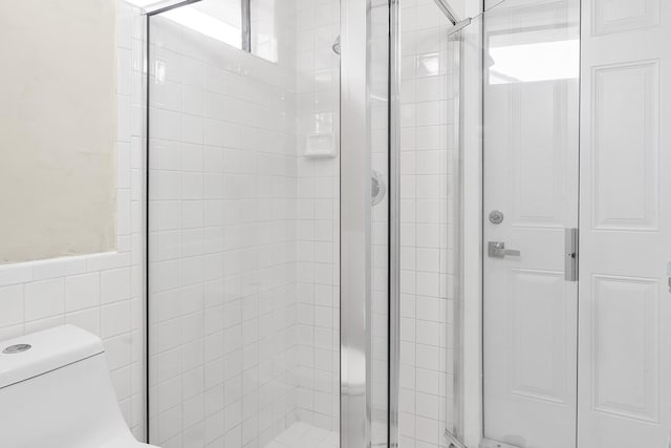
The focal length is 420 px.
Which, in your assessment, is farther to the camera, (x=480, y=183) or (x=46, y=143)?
(x=480, y=183)

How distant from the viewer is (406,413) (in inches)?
52.9

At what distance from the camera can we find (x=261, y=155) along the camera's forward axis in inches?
45.7

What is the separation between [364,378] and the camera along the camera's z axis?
1.02 metres

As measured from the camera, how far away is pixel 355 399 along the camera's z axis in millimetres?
1028

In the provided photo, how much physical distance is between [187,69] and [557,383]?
56.4 inches

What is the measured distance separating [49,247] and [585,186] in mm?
1443

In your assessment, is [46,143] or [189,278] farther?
[189,278]

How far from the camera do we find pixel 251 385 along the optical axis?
4.00ft

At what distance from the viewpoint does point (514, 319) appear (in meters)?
1.29

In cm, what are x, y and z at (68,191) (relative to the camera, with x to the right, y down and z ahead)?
(-74, -9, 117)

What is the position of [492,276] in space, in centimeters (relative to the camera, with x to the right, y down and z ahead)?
(50, 17, 135)

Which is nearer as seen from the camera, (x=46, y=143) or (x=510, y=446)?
(x=46, y=143)

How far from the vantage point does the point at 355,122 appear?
99 centimetres

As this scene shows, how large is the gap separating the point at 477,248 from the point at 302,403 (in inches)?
29.4

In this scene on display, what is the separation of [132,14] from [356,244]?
105 cm

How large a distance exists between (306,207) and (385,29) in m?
0.48

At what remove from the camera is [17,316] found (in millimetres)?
1057

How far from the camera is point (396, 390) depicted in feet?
3.80

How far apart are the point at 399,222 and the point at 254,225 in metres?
0.41

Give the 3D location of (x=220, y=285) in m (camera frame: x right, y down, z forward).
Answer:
(-0.34, 0.19, 1.26)
